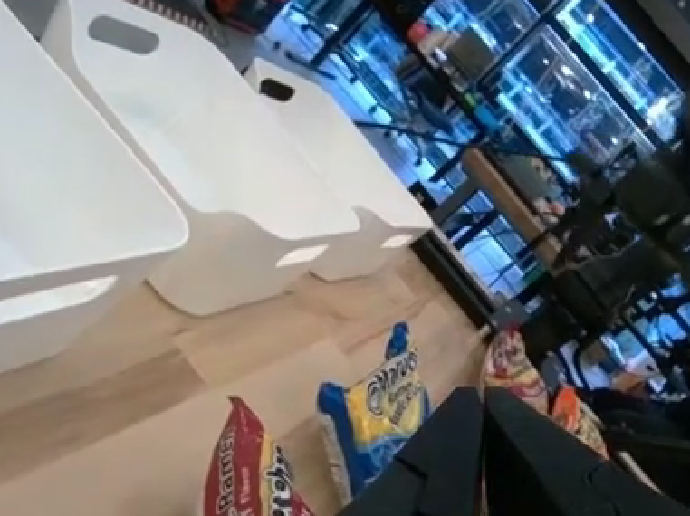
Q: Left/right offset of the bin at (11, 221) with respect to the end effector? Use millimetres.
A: 209 mm to the left.
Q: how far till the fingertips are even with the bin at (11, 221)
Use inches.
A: 7.0 in.
